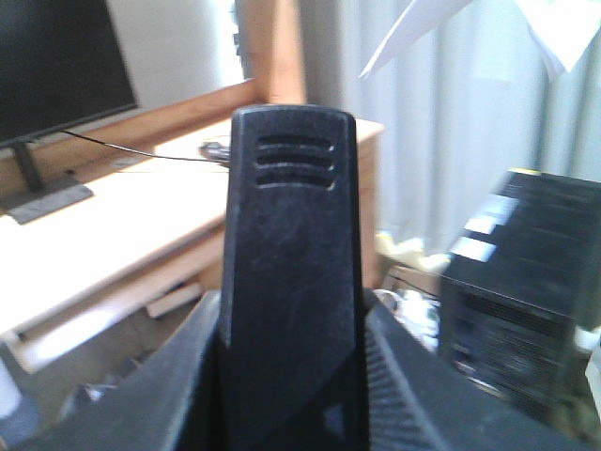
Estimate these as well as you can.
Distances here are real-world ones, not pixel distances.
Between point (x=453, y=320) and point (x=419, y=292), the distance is 0.565 m.
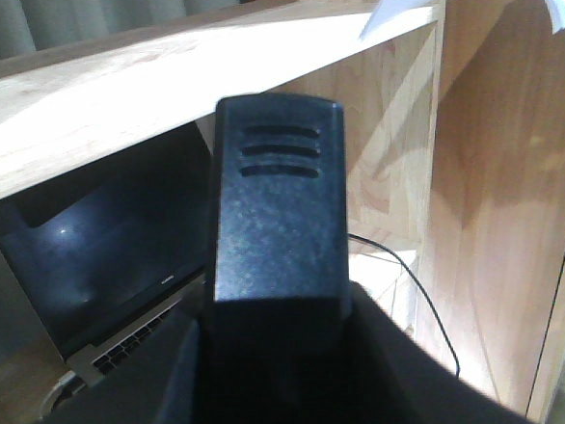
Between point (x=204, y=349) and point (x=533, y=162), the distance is 0.767 m.
